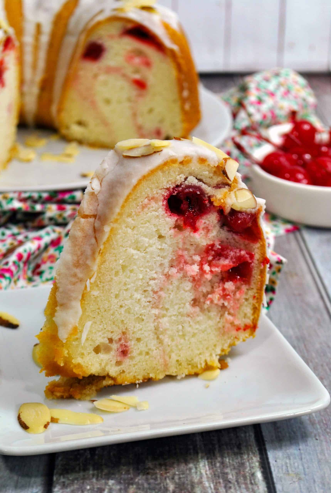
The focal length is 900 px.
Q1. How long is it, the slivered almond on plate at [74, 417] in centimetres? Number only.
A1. 1.8

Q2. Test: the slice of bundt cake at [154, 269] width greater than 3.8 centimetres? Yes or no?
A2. Yes.

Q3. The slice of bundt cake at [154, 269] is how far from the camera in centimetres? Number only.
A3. 33.3

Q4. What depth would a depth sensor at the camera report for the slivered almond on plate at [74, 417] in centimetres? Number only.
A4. 31.6

